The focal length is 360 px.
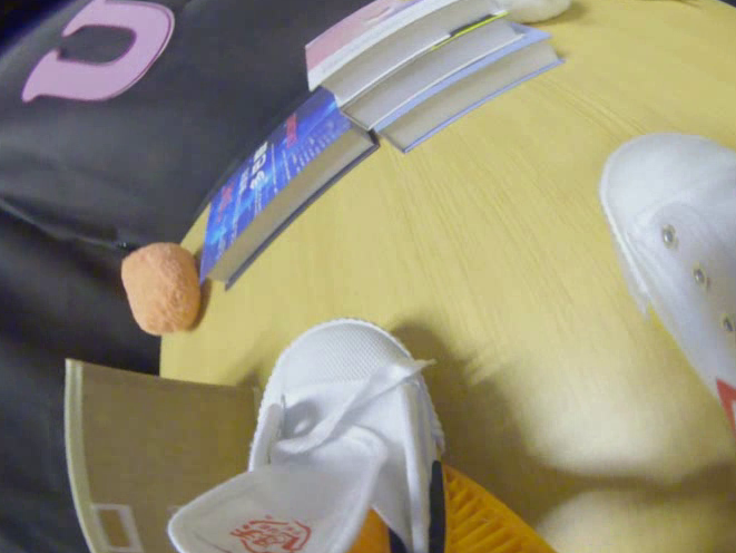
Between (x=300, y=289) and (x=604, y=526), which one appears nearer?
(x=604, y=526)

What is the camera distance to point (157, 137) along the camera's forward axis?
1.948ft

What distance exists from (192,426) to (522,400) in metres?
0.234

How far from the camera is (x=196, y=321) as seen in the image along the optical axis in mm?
470

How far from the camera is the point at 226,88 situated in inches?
22.07

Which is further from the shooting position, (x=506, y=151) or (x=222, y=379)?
(x=222, y=379)

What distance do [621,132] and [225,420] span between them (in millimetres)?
373

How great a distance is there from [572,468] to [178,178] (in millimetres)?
830

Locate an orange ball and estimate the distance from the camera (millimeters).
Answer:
[162, 287], 435 millimeters

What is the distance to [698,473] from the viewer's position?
0.279ft

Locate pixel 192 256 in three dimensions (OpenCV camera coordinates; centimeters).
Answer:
(-26.6, -4.3, 51.1)

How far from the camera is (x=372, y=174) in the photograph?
0.312 meters

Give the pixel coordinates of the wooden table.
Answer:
(481, 244)

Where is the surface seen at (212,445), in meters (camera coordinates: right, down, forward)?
(-0.126, 0.140, 0.234)

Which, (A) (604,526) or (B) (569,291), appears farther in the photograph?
(B) (569,291)

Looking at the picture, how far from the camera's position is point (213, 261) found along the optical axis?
397 mm

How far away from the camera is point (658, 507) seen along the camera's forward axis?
89 millimetres

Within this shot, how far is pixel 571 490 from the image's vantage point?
0.121m

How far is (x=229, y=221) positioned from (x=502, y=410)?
0.368m
